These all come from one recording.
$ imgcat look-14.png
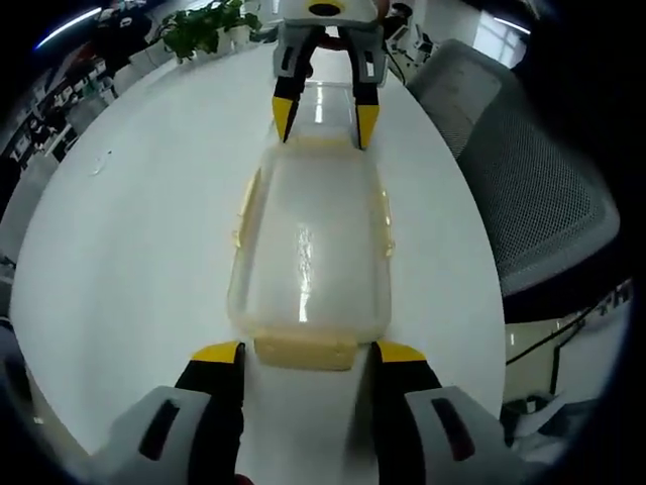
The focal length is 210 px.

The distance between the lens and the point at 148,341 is 11.7 cm.
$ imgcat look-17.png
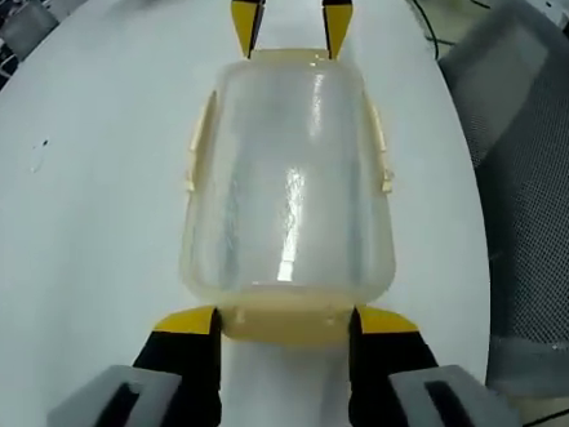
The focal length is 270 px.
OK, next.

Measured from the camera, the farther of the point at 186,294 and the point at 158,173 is the point at 158,173.
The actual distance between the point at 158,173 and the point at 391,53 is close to 35.0 cm.
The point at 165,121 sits 29.4 cm from the camera.
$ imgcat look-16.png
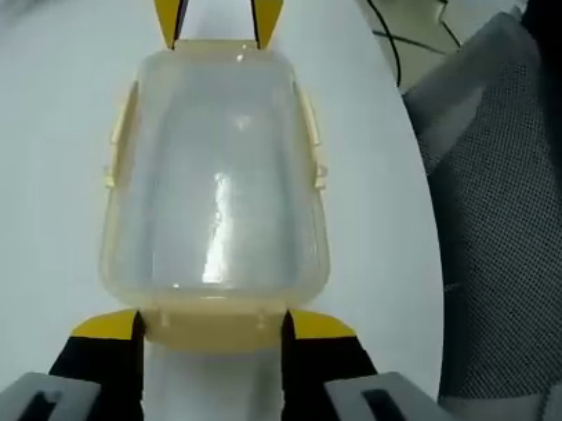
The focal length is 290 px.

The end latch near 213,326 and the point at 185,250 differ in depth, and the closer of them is the end latch near 213,326.
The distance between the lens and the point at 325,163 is 24.9 cm.
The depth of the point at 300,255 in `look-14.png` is 15.2 cm.
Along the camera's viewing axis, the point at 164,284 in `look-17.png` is 21.8 cm out.
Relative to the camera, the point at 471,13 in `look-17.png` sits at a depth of 183.1 cm.
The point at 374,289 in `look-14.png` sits 14.2 cm from the camera.
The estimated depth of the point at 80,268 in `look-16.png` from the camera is 17.7 cm.
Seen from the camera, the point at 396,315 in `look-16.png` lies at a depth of 20.5 cm.
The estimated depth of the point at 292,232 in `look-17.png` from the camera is 18.2 cm.
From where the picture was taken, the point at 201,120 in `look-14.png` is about 24.7 cm away.
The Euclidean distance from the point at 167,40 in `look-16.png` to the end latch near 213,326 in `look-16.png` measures 19.3 cm.
